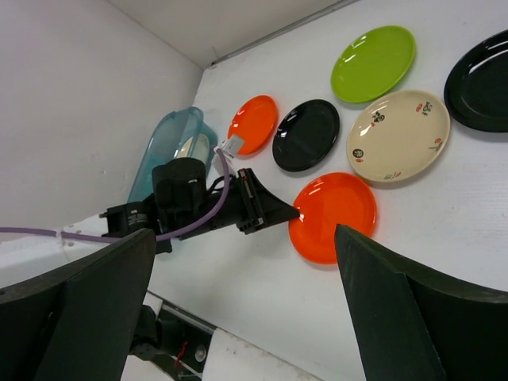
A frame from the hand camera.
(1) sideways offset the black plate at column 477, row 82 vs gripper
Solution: right 12.0 in
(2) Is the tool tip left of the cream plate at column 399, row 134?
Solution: yes
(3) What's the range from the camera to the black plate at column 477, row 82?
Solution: 16.3 in
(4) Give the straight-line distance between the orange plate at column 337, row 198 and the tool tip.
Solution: 15.0 in
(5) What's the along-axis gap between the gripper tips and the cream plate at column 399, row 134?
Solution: 11.3 in
